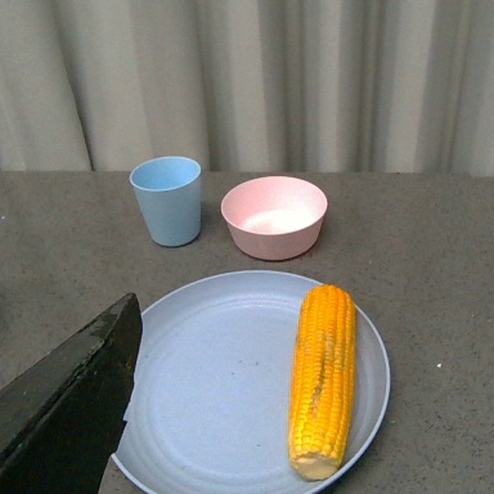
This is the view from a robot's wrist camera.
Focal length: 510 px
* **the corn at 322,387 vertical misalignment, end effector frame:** Down 235 millimeters.
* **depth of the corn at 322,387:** 365 millimeters.
